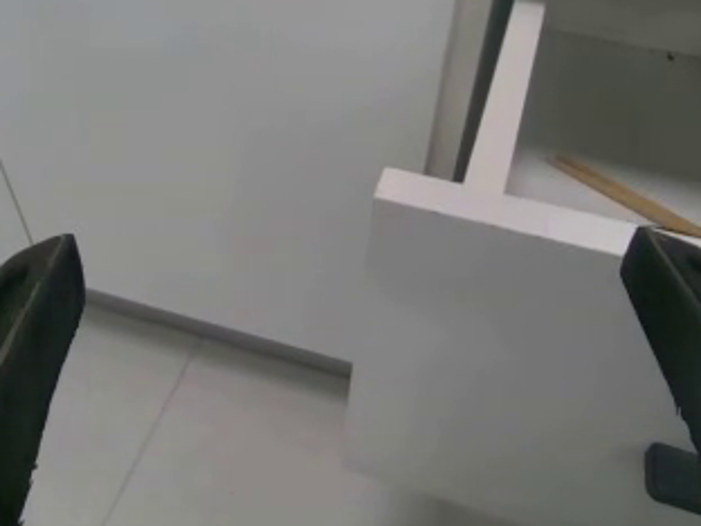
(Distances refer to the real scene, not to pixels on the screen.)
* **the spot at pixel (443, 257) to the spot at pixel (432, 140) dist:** 240 millimetres
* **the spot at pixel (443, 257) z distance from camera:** 274 millimetres
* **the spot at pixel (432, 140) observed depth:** 499 millimetres
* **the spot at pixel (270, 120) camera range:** 517 millimetres
